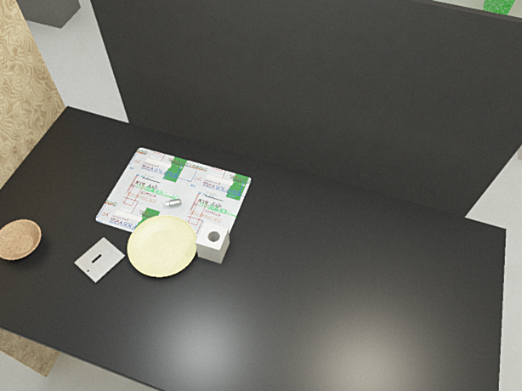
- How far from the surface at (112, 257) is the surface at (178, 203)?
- 22.4 cm
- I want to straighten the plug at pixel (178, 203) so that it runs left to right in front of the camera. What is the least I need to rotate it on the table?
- 12 deg
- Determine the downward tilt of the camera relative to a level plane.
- 56 deg
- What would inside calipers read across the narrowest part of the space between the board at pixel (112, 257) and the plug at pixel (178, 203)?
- 17.1 cm
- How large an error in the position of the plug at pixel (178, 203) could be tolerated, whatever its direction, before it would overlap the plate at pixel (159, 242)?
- 3.4 cm
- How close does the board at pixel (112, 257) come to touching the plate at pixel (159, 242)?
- 1.4 cm
